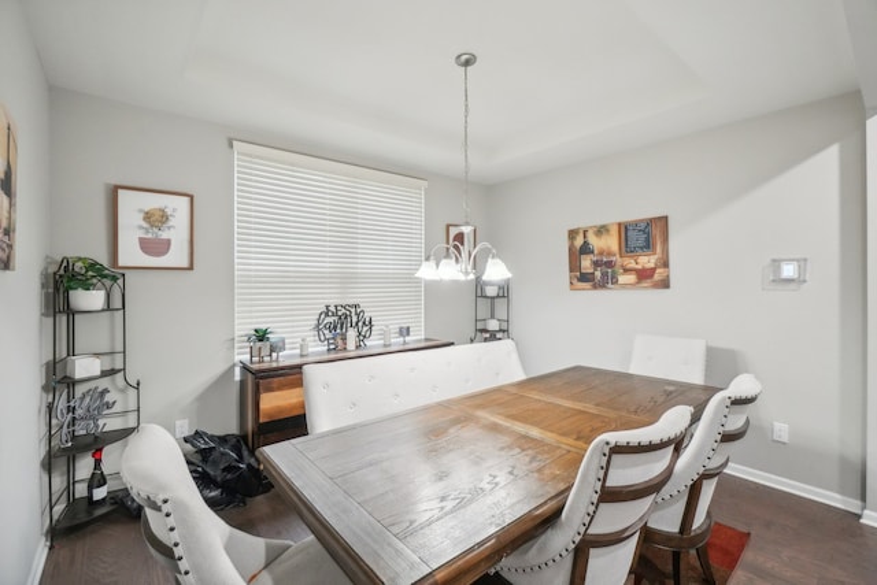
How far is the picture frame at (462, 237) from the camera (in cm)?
430.9
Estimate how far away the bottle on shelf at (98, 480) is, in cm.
236.5
